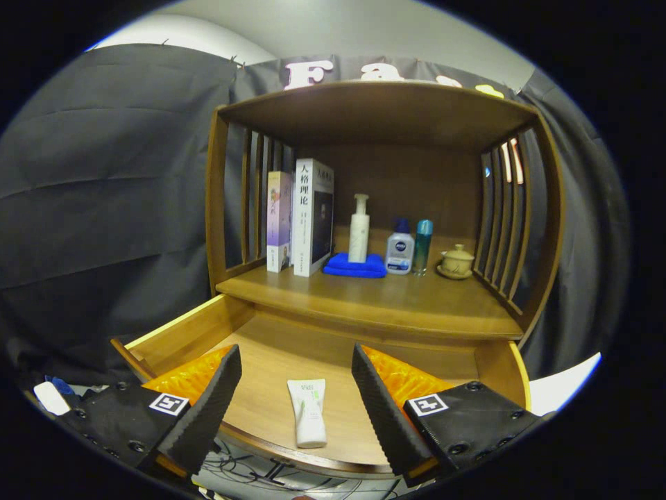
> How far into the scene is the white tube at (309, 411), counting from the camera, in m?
0.216
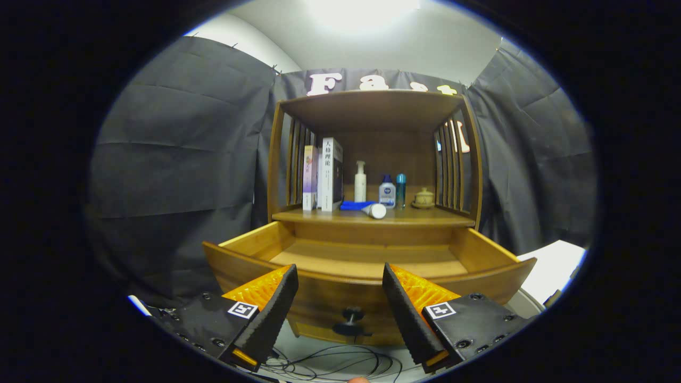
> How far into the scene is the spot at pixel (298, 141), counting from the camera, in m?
0.576
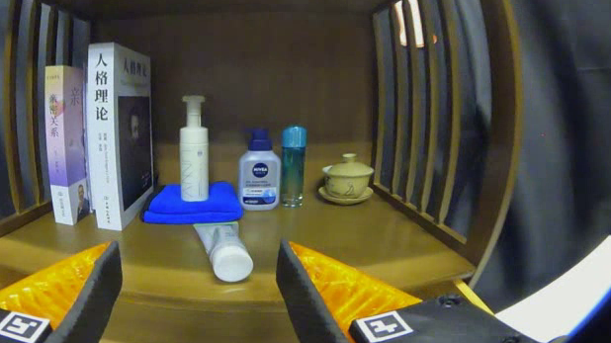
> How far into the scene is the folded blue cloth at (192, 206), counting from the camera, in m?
0.409
